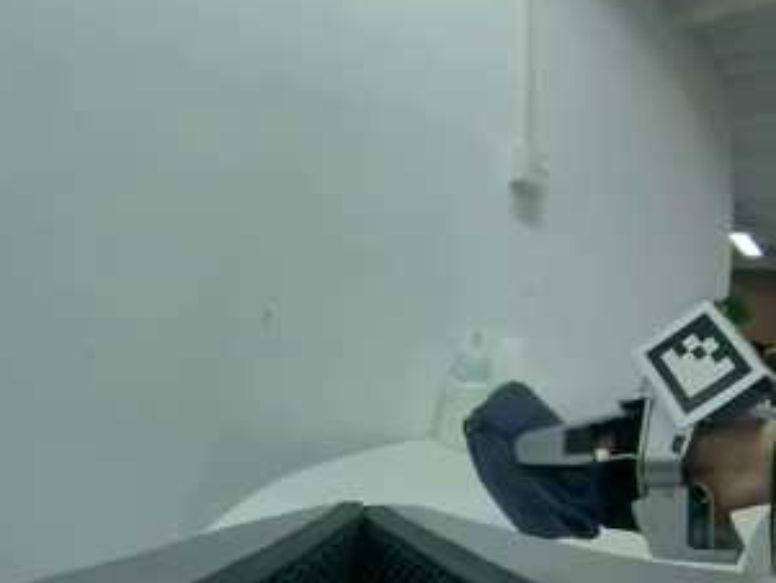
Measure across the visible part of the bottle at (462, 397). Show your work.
Actual span ≈ 19.6 cm
Endpoints: (444, 442), (484, 345)
Apparent span = sqrt((484 - 444)^2 + (442 - 345)^2) = 105 px
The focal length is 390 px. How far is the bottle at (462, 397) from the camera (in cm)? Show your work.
Depth = focal length * actual span / apparent span = 390 * 19.6 / 105 = 72.8 cm
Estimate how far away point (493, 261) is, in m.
0.775
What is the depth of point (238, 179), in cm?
53.5
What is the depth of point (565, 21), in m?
0.859
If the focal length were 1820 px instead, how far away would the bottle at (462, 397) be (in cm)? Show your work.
Depth = focal length * actual span / apparent span = 1820 * 19.6 / 105 = 339.7 cm
